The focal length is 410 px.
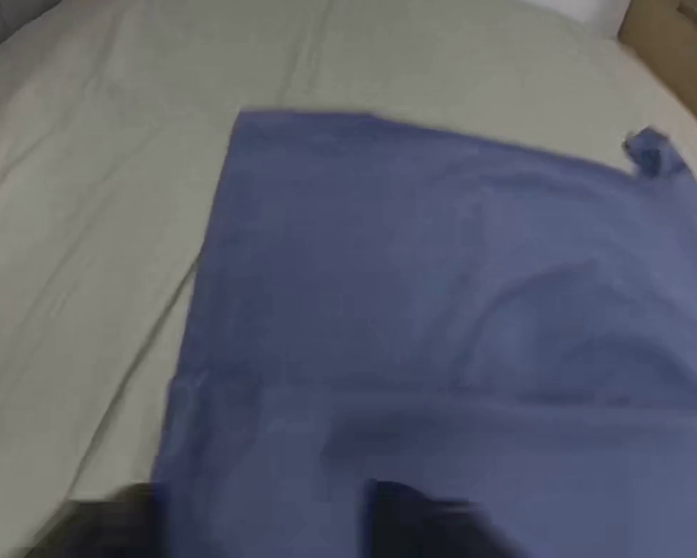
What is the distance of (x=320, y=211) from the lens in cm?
28.0

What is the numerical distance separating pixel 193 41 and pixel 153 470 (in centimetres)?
48.8

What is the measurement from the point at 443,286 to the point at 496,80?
34.7cm

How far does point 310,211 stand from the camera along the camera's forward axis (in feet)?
0.92

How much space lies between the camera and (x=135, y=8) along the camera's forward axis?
0.52 m

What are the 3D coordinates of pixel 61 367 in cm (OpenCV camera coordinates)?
(-16.1, 4.8, 18.7)

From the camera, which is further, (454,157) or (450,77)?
(450,77)

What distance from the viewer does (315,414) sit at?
201mm

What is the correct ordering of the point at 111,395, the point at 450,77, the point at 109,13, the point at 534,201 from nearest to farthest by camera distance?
1. the point at 111,395
2. the point at 534,201
3. the point at 450,77
4. the point at 109,13

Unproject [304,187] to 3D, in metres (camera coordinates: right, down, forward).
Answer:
(-0.031, -0.067, 0.292)

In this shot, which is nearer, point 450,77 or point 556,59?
point 450,77

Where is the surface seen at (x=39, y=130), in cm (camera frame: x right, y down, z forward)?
(-29.5, -16.0, 30.8)

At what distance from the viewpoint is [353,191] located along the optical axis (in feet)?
0.97

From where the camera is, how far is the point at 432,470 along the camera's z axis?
0.18 meters

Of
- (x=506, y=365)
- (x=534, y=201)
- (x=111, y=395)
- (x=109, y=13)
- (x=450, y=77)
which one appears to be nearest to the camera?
(x=111, y=395)

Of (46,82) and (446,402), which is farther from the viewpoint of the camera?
(46,82)

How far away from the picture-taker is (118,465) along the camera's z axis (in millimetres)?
165

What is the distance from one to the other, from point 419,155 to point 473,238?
8.8 cm

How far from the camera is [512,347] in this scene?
0.25 metres

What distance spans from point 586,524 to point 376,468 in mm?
129

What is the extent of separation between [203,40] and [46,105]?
0.21 m

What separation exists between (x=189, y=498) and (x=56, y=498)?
73 mm

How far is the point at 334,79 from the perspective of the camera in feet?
1.30
